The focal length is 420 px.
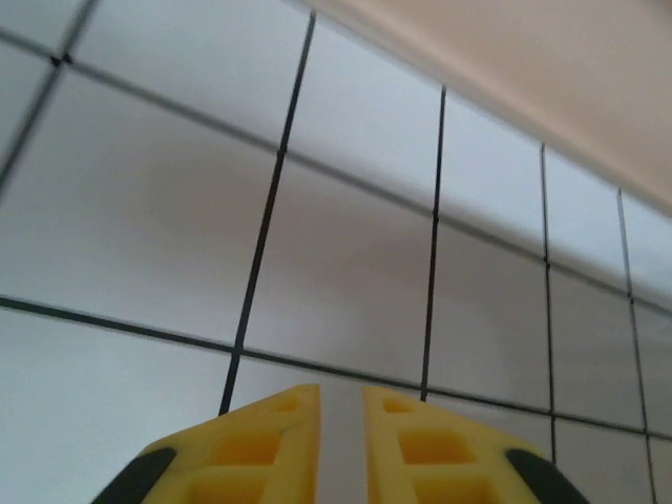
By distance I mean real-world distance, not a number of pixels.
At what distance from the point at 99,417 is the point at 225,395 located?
45 millimetres

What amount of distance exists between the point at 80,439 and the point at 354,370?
0.369 feet

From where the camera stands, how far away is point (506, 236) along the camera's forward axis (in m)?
0.28

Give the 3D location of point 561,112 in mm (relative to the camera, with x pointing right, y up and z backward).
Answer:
(185, 115, -335)

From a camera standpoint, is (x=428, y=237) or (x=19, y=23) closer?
(x=19, y=23)

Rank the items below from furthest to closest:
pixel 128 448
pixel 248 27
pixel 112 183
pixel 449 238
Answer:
pixel 449 238 → pixel 248 27 → pixel 112 183 → pixel 128 448

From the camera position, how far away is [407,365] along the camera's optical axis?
0.696 ft

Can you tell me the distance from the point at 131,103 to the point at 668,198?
0.47 meters

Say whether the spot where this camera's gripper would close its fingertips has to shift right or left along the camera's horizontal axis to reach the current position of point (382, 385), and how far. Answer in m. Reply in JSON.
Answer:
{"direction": "right", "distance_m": 0.022}

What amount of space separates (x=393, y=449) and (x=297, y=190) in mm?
159

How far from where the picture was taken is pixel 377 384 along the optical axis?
0.660 feet

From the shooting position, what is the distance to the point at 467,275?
248mm

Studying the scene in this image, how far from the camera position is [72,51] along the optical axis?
174 millimetres

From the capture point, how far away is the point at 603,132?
0.35 m

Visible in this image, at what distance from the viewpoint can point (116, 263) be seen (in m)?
0.16

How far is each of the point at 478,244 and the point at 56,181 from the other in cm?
22.3

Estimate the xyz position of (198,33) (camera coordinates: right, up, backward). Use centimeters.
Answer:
(-6.7, 11.0, -20.5)

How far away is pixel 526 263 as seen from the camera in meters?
0.28

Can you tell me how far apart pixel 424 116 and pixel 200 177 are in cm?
15.4

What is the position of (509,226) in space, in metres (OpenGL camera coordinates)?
(0.118, 0.019, -0.279)

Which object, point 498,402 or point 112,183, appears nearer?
point 112,183

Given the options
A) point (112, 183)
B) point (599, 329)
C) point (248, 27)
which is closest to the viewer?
point (112, 183)

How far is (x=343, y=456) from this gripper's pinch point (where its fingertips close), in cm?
10.6

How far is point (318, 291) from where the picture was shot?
0.20 m

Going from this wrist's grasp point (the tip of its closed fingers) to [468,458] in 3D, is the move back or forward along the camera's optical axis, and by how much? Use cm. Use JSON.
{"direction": "back", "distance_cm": 2.8}

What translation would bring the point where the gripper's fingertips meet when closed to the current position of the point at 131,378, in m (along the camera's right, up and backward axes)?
(-0.077, -0.012, -0.060)

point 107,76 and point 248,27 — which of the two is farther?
point 248,27
